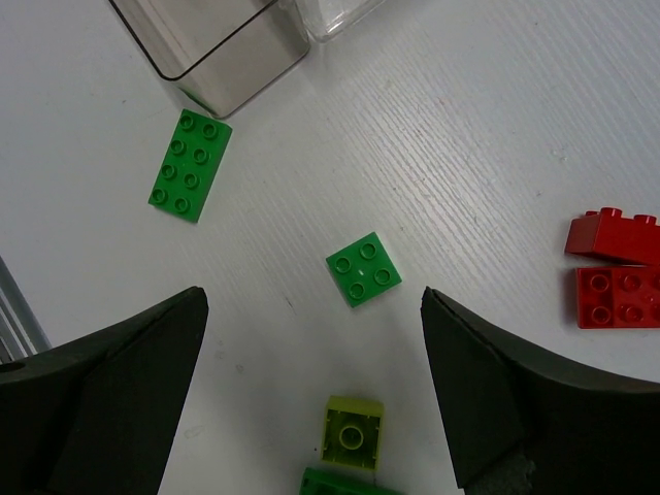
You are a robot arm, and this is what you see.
For the small green brick at (x=198, y=144) to get to the red lego at (x=603, y=236), it must be dragged across the image to the right.
Vertical direction of the red lego at (x=603, y=236) from the small green brick at (x=198, y=144) in the frame: down
